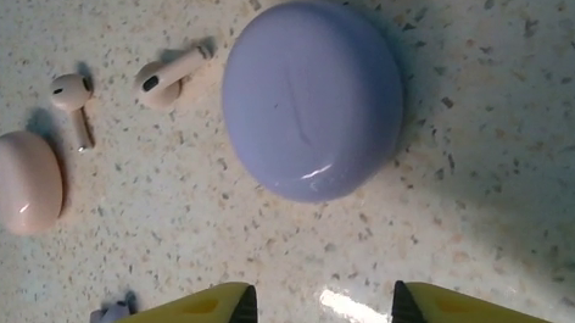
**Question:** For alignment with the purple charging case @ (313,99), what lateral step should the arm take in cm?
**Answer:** 0.2 left

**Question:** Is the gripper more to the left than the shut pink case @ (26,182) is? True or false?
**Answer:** false

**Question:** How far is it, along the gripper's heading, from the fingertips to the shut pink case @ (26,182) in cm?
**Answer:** 10.7

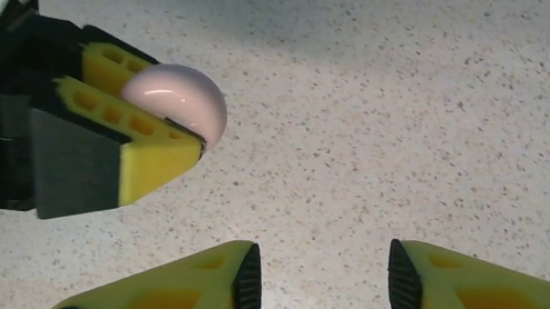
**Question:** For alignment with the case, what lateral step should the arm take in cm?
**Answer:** 6.2 left

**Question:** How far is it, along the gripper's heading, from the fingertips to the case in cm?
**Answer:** 9.8

